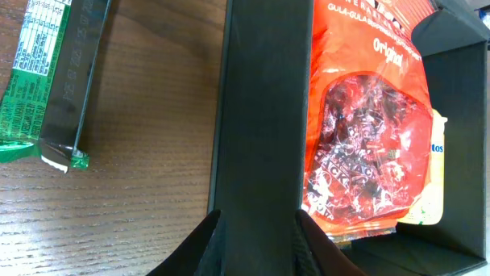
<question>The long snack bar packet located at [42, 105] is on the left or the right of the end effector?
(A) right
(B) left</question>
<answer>(B) left</answer>
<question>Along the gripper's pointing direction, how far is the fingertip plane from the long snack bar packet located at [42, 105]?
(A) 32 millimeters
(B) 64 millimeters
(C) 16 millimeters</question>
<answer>(A) 32 millimeters</answer>
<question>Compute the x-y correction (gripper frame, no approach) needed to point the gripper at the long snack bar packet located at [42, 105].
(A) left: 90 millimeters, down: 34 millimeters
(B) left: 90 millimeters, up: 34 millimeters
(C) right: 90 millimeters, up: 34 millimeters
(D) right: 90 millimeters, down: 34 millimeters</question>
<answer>(B) left: 90 millimeters, up: 34 millimeters</answer>
